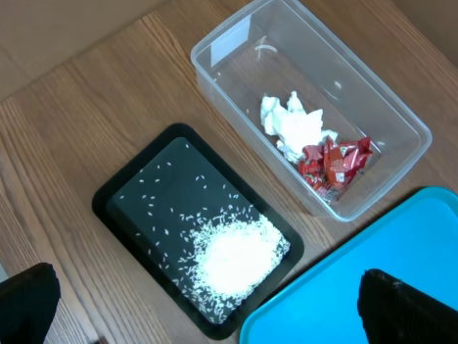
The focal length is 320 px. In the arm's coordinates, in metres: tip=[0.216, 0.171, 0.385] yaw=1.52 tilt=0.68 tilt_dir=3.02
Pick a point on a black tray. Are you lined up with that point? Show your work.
Black tray: at (196, 187)
Spot straight below the gripper: (192, 249)
Gap right in the picture: about 0.003 m
Gap up in the picture: about 0.093 m
Picture right, in the arm's axes = (cos(yaw), sin(yaw)) = (cos(1.52), sin(1.52)) = (0.051, 0.999)
Picture up, in the arm's axes = (-sin(yaw), cos(yaw)) = (-0.999, 0.051)
Move = gap right * picture right + gap up * picture up = 0.003 * (0.051, 0.999) + 0.093 * (-0.999, 0.051) = (-0.093, 0.008) m
Goal = tip + move = (0.216, 0.171) + (-0.093, 0.008) = (0.123, 0.179) m
Distance to move = sqrt((-0.093)^2 + 0.008^2) = 0.093 m
Lined up (within 0.02 m)? 0.093 >= 0.02, so no
